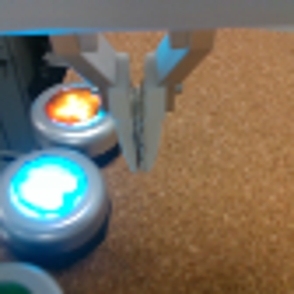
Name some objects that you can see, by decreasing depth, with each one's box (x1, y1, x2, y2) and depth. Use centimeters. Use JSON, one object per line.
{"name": "round silver push light", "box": [32, 84, 119, 158], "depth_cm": 26.6}
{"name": "round silver push light", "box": [0, 147, 108, 256], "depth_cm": 21.2}

